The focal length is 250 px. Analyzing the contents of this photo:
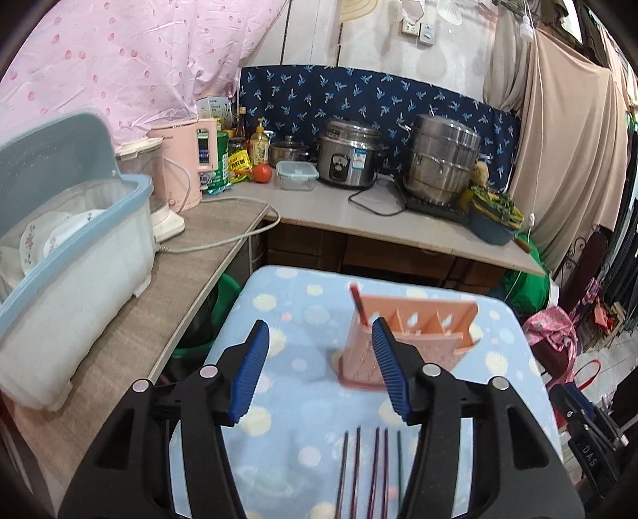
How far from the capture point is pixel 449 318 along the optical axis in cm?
32.3

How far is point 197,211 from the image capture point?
0.60 metres

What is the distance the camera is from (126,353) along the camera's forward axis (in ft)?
0.81

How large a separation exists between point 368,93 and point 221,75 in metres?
0.66

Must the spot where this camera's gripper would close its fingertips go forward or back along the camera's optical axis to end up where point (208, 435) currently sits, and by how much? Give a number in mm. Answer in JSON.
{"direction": "back", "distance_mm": 82}

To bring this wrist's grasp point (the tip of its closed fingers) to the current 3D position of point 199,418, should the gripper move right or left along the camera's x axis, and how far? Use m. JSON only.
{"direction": "left", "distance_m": 0.034}

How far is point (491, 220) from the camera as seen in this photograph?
69.5 centimetres

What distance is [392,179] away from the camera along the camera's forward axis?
1182 mm

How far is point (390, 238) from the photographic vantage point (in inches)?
26.53

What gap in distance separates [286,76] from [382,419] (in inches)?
50.26

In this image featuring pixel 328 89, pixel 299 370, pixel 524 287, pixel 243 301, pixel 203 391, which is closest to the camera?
pixel 203 391

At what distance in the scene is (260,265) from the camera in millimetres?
938

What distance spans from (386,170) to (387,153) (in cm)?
9.4

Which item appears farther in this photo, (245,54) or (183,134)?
(245,54)

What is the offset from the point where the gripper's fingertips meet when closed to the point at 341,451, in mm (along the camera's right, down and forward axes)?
(30, 219, 119)

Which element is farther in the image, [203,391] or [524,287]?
[524,287]

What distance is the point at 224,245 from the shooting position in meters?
0.49

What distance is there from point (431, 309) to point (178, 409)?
325mm

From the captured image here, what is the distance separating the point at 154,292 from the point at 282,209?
457mm

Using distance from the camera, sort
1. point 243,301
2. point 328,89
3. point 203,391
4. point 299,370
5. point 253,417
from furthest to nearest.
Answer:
point 328,89
point 243,301
point 299,370
point 253,417
point 203,391

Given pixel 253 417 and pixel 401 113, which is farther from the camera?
pixel 401 113

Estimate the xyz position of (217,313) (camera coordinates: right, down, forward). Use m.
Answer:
(-0.310, 0.166, 0.690)

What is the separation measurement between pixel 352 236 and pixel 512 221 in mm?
592

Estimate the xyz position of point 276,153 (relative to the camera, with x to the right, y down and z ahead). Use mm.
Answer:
(-187, -465, 1001)

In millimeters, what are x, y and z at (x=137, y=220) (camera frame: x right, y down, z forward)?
(-258, -54, 276)

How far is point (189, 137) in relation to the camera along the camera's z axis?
50.8 centimetres

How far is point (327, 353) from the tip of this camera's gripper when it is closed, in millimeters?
282
